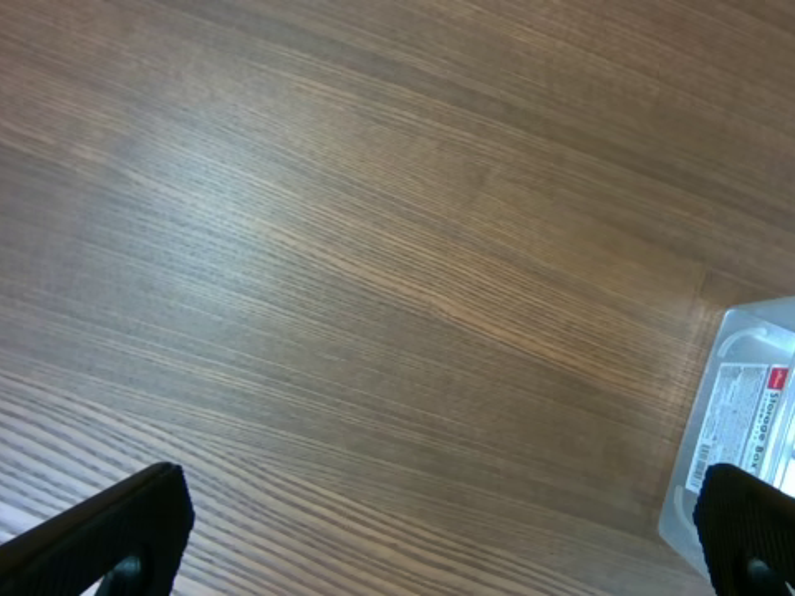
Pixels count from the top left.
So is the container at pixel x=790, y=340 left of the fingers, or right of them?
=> Right
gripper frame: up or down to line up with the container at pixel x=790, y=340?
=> Down
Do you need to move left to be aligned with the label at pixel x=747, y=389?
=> Nope
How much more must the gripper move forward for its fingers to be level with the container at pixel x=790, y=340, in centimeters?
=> 17.1 centimeters
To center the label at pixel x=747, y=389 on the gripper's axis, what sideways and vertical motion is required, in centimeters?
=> Right by 16.8 centimeters, then down by 10.5 centimeters
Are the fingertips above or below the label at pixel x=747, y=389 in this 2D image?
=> Below
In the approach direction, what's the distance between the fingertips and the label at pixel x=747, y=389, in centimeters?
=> 17.7 centimeters
